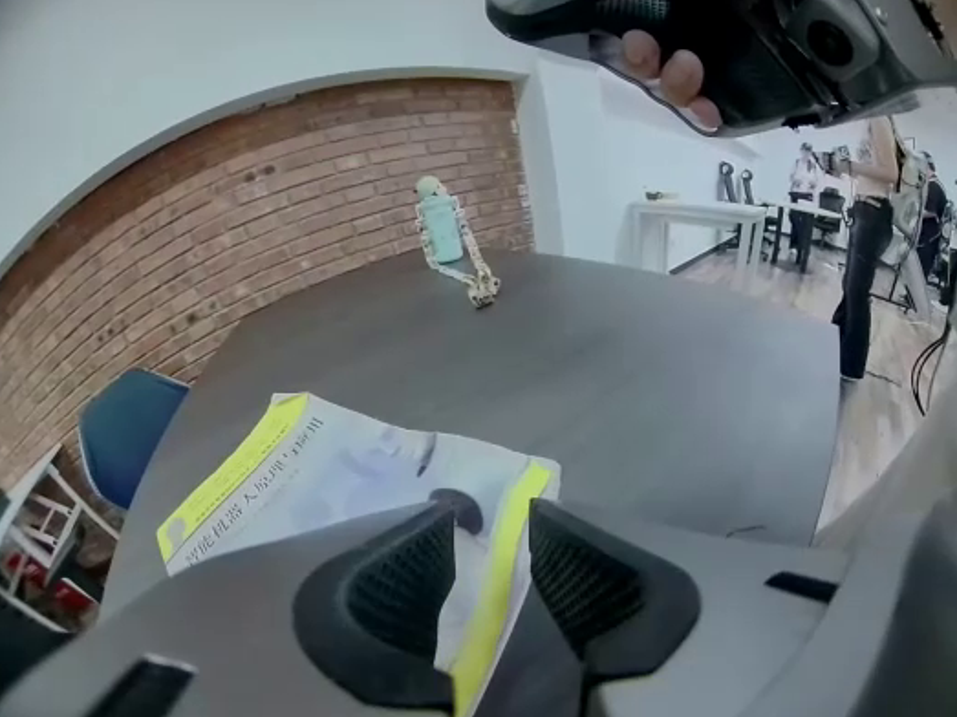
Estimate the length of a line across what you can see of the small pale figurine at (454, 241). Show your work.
Real span ≈ 14.9 cm
Edges: (425, 256), (471, 233)
Apparent span = √((471 − 425)² + (256 − 233)²) = 51 px
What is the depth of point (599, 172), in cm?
132.3
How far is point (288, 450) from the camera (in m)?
0.192
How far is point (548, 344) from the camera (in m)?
0.294
